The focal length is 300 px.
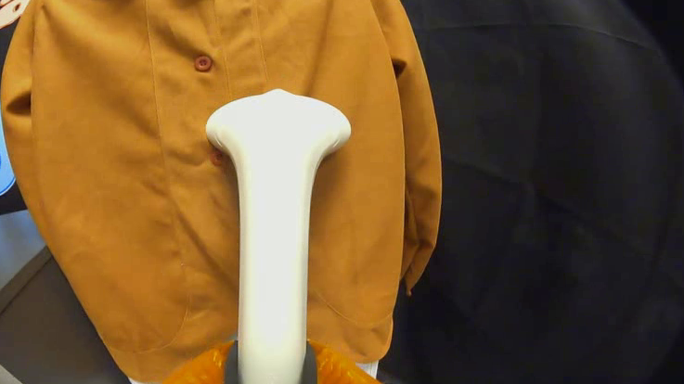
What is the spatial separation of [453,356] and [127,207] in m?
0.847

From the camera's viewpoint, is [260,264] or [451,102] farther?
[451,102]

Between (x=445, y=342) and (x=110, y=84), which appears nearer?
(x=110, y=84)

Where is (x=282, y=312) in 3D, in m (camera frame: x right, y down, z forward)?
(-0.023, 0.057, 0.115)

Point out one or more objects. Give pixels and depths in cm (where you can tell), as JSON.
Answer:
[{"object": "black cloth booth wall", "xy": [553, 150]}, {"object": "tan suede-like button-front shirt", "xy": [118, 170], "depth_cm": 21.4}, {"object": "white plastic garment steamer", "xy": [274, 244], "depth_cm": 12.7}]

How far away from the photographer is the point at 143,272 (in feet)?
0.741

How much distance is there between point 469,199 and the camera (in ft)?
2.173

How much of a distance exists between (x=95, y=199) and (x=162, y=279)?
10.9cm

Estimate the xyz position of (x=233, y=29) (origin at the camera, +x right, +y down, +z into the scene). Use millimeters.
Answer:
(-87, -174, 228)

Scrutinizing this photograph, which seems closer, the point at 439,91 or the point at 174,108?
the point at 174,108

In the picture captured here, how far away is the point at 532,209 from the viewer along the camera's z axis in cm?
51.9

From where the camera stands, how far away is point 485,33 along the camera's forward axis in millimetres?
530

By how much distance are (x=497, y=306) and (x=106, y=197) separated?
2.438ft

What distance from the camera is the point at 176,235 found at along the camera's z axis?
0.239 meters

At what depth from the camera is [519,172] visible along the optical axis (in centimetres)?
54.0

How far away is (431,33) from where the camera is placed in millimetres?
677

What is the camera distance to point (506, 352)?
53.9 centimetres

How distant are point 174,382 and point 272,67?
0.886 ft
